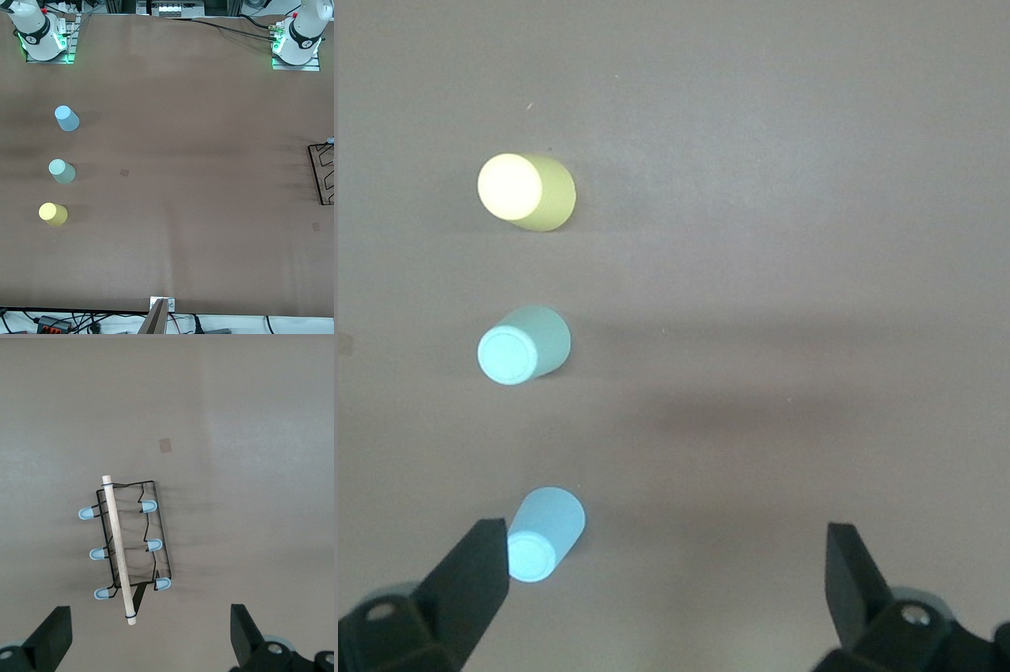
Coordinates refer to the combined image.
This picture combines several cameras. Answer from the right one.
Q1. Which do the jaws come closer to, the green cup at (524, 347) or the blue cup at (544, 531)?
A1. green cup

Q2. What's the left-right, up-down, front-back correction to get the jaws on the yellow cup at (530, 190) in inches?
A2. left 5.6, up 6.0 and forward 13.0

